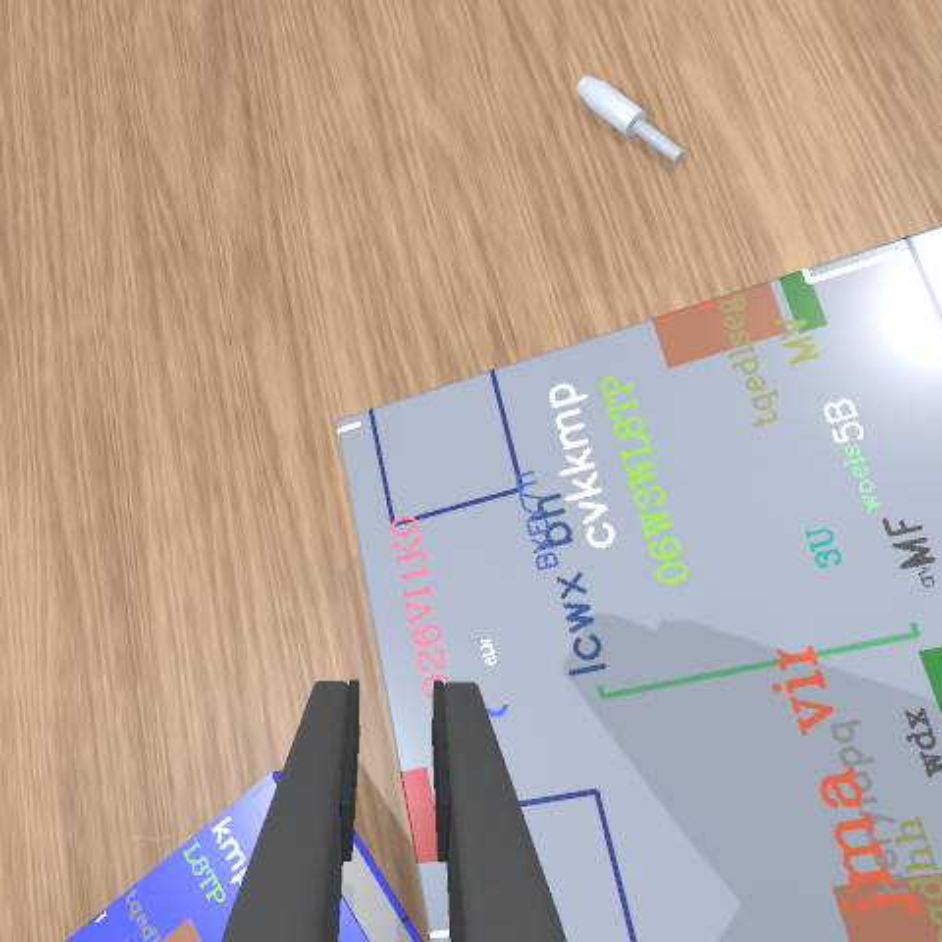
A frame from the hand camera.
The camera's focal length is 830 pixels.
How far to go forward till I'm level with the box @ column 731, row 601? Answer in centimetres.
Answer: Around 4 centimeters forward.
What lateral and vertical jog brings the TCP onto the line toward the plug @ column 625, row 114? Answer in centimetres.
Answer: About 7 centimeters to the right and 7 centimeters up.
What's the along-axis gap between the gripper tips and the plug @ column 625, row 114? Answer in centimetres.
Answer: 18 centimeters forward.
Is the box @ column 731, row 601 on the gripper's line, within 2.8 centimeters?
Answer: no
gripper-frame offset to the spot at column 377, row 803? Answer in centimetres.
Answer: About 1 centimeter to the left, 11 centimeters down and 8 centimeters forward.
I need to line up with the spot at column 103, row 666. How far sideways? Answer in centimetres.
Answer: I'd say 10 centimeters to the left.
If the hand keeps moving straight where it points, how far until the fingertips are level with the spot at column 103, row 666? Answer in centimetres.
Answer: Around 13 centimeters to go.
